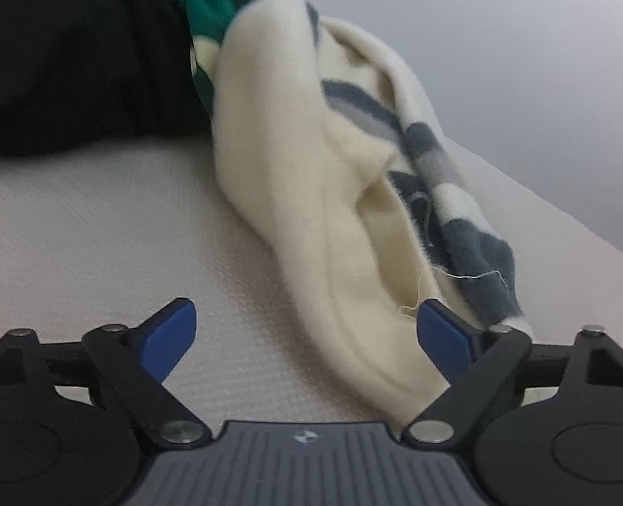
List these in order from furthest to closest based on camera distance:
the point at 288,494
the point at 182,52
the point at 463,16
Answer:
the point at 463,16
the point at 182,52
the point at 288,494

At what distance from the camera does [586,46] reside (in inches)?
54.74

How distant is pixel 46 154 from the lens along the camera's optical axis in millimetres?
313

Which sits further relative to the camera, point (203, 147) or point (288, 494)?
point (203, 147)

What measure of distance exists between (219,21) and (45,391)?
0.369 metres

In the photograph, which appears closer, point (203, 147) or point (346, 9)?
point (203, 147)

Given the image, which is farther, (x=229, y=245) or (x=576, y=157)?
(x=576, y=157)

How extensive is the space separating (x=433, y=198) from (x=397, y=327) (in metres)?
0.133

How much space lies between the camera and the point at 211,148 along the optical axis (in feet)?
1.416

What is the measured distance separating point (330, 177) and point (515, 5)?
1683 mm

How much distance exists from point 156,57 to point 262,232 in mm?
192

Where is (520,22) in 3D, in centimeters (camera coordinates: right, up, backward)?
(86.8, 93.5, -143.1)

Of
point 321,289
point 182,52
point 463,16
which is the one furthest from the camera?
point 463,16

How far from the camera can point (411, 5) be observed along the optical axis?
1507mm

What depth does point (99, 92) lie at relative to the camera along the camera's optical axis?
0.309 metres

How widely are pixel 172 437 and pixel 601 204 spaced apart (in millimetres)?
2210

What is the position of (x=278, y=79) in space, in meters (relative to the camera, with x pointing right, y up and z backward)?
(-0.024, 0.123, -0.288)

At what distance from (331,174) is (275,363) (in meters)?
0.130

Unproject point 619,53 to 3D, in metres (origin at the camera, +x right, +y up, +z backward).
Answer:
(1.356, 0.840, -1.354)

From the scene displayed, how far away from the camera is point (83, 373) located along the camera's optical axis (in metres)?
0.087

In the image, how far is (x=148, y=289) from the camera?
0.881 ft

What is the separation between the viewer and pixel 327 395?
0.258 metres

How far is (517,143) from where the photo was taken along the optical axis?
5.543 ft
